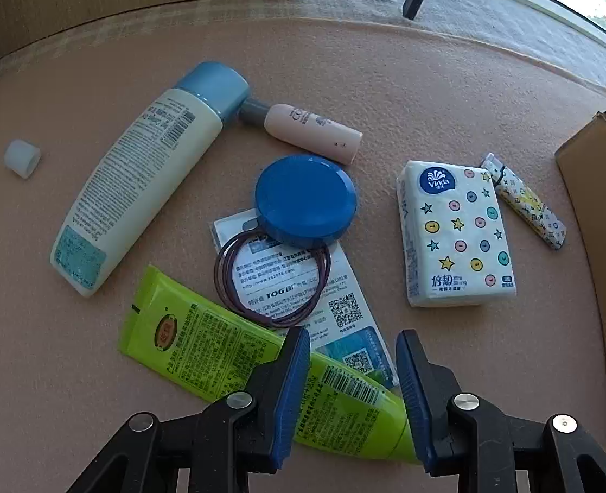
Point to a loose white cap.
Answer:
(22, 158)

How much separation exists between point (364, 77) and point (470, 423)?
0.227 m

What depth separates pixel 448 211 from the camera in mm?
154

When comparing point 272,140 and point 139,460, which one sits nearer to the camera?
point 139,460

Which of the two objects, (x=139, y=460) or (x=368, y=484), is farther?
(x=368, y=484)

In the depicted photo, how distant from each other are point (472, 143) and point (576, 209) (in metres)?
0.105

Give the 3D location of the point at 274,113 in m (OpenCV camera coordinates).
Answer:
(-0.018, -0.075, 0.178)

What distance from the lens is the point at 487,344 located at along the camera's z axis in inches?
6.38

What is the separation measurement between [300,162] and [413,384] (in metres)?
0.120

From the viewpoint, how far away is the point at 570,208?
0.203 meters

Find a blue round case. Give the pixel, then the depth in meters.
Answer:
(304, 202), 0.158 meters

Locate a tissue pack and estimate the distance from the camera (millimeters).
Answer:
(457, 234), 150 millimeters

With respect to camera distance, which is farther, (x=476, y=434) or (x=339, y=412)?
(x=339, y=412)

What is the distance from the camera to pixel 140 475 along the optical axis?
0.172 ft

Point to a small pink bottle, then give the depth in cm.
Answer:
(310,131), 17.6 cm

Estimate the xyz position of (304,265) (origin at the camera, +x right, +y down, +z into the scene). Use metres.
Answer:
(0.001, 0.009, 0.160)

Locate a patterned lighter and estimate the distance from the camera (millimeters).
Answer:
(528,204), 185 millimeters

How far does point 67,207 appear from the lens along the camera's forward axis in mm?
165

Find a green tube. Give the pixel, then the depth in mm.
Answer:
(220, 346), 139 mm

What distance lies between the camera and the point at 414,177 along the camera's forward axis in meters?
0.163

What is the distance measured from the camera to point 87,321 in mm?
146

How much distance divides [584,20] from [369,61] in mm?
590

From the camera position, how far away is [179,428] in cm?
7.2
